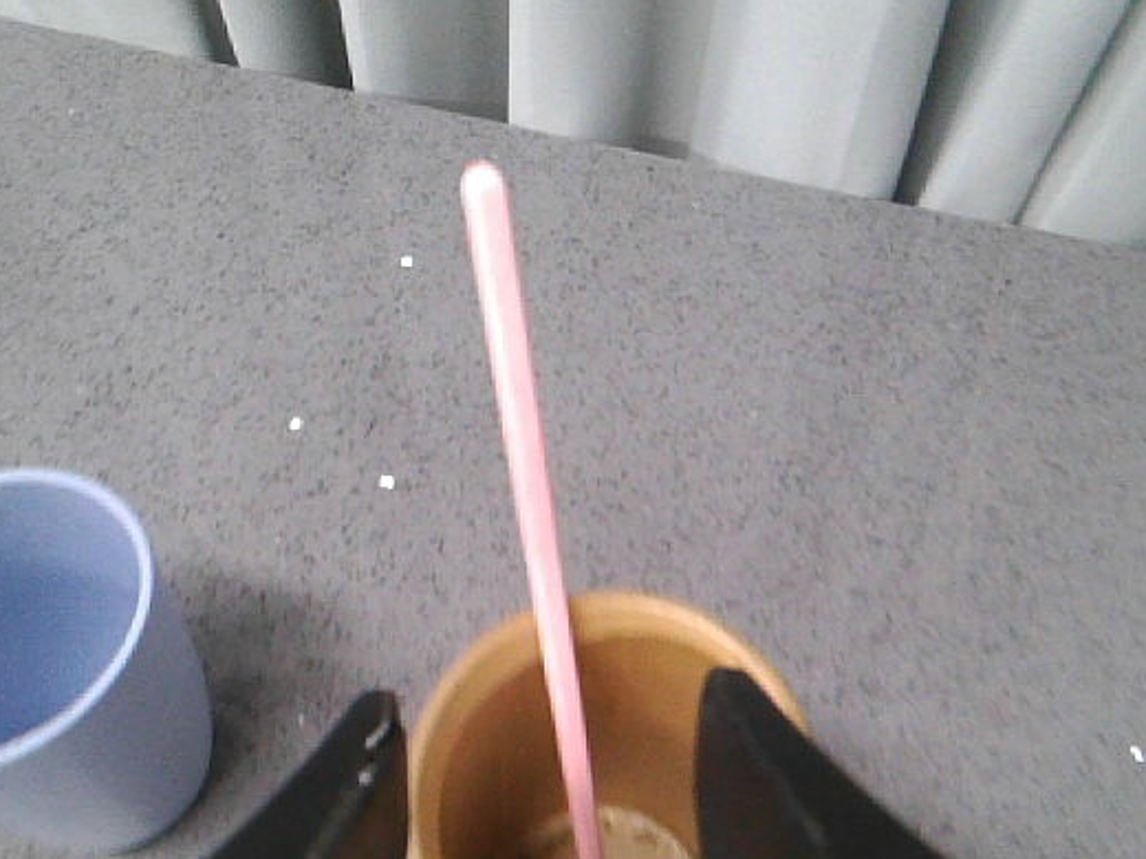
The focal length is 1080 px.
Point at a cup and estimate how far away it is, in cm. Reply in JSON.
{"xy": [25, 672], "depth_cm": 31.8}
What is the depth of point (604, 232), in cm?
48.1
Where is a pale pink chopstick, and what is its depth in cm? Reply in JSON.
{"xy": [485, 188], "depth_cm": 18.0}
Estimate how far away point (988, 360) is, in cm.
43.6
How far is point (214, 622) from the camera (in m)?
0.371
